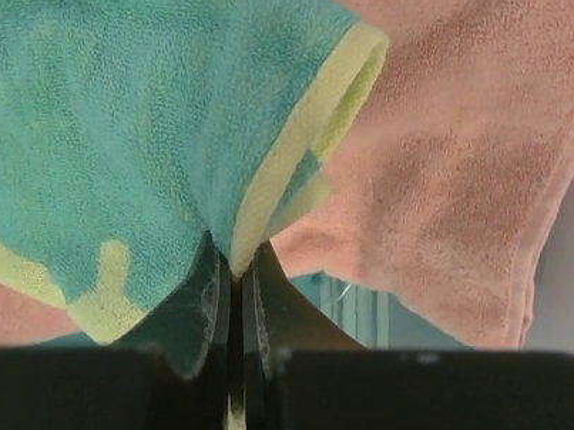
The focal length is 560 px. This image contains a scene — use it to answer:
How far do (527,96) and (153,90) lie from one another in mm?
131

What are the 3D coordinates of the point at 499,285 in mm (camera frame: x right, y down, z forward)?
(85, 28, 233)

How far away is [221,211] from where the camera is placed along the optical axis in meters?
0.130

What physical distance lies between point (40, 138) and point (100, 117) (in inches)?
1.24

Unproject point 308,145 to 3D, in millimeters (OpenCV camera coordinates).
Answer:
(5, -16, 124)

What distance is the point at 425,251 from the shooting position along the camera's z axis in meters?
0.248

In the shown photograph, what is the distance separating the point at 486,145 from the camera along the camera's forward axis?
0.219 metres

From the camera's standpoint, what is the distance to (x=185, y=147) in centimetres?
14.8

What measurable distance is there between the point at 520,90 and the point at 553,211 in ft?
0.159

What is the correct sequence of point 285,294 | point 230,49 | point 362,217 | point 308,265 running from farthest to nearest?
point 308,265 → point 362,217 → point 230,49 → point 285,294

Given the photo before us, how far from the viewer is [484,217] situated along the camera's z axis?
8.98 inches

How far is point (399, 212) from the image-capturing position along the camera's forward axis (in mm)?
247

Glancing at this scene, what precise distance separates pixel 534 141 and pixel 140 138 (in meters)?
0.145

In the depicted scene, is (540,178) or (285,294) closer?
(285,294)

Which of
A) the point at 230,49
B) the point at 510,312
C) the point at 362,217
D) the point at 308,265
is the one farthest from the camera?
the point at 308,265

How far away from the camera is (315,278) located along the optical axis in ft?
1.092

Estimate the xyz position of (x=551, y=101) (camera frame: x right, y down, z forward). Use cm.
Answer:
(9.2, -4.0, 19.7)

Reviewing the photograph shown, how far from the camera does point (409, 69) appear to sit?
19.6 centimetres

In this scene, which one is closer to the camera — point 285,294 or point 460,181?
point 285,294

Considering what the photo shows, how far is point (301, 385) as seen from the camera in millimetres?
35

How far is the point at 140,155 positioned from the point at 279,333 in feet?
0.297

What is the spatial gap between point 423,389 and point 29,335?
26.8 cm

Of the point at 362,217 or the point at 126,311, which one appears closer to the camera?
the point at 126,311
